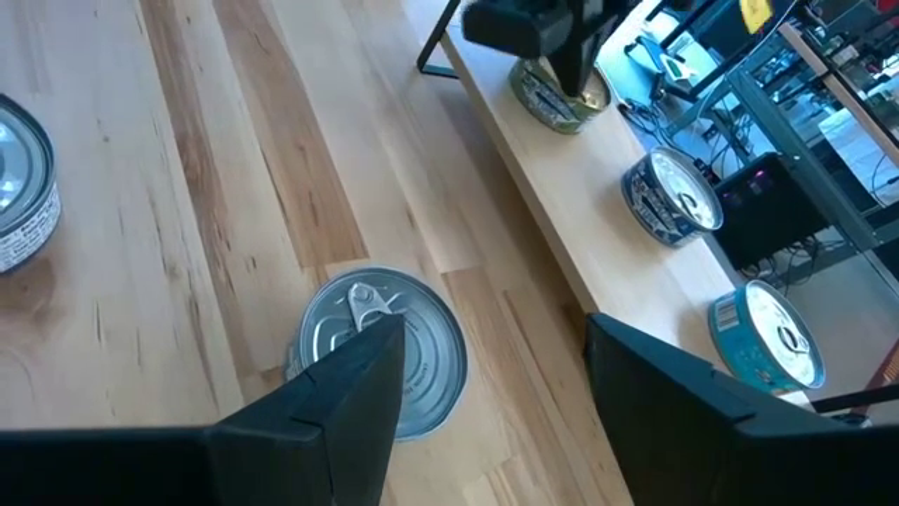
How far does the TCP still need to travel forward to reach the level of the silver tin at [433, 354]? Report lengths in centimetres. 10.2
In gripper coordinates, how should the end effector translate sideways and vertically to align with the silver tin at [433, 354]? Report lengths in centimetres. 2.4 left, 7.3 down
